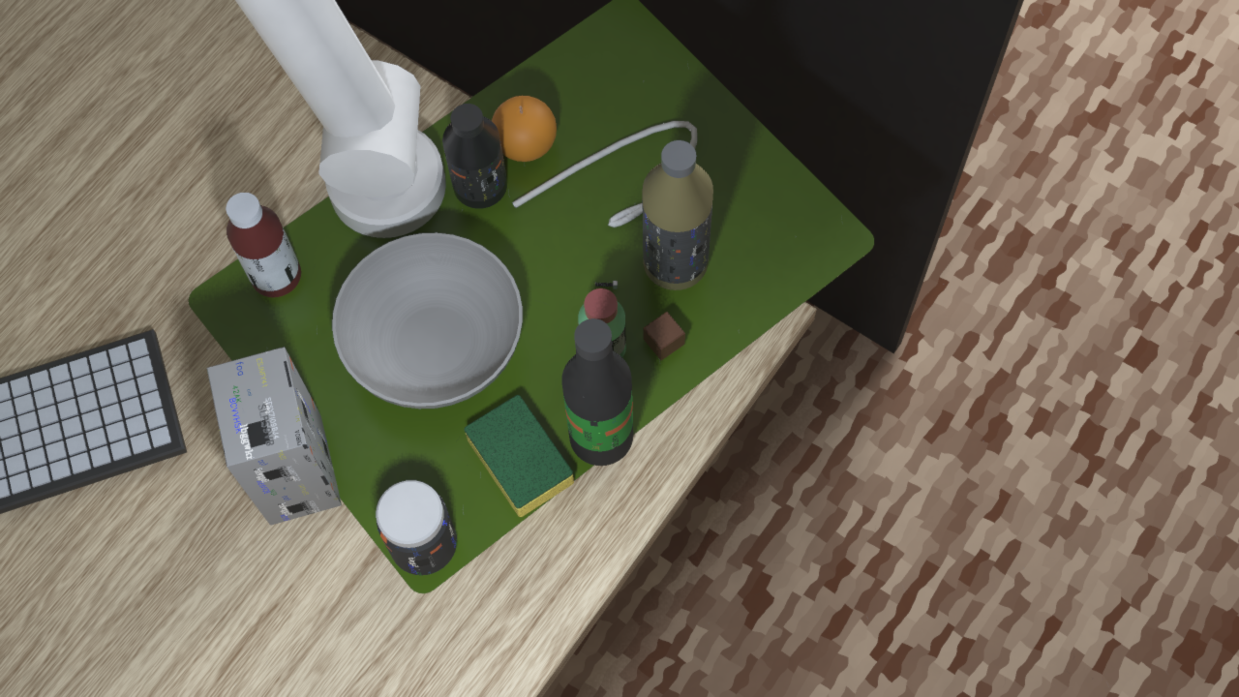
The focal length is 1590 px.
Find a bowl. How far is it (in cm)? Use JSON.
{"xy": [427, 320], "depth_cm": 153.8}
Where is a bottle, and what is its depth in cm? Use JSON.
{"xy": [597, 397], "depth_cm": 133.9}
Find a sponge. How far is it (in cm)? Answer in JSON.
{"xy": [519, 455], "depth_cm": 145.2}
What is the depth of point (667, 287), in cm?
154.6
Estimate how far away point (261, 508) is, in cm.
141.8
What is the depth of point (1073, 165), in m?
2.39
